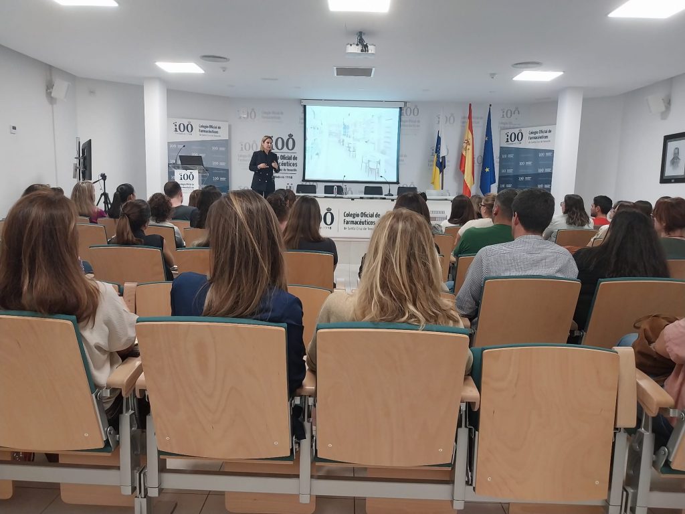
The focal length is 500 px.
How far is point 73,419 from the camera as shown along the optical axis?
5.12 feet

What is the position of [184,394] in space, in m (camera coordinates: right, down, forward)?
(-0.47, 0.41, 1.49)

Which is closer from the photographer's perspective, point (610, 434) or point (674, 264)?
point (610, 434)

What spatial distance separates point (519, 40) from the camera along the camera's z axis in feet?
19.9

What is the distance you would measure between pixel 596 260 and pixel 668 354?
1147mm

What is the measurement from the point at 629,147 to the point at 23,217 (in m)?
10.8

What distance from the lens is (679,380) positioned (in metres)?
1.52

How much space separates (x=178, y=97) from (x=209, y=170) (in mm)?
1574

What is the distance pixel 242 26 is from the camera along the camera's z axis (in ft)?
19.0

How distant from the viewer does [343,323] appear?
141 cm

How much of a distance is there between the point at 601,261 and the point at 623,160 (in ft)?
29.0

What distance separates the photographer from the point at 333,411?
1.50 m

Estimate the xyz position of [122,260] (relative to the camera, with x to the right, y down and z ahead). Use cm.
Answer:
(-139, 2, 317)

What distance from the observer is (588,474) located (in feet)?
4.94

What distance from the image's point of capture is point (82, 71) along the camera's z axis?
8.61 metres

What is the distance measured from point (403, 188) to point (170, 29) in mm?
5487

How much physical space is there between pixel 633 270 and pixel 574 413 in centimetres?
135

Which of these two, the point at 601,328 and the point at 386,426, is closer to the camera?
the point at 386,426

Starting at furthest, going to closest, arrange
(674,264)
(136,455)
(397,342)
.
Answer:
1. (674,264)
2. (136,455)
3. (397,342)

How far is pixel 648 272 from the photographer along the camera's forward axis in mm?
2488

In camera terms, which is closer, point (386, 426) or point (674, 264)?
point (386, 426)

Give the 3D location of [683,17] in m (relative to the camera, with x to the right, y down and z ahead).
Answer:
(3.51, -2.47, 5.18)

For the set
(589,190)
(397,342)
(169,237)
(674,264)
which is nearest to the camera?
(397,342)
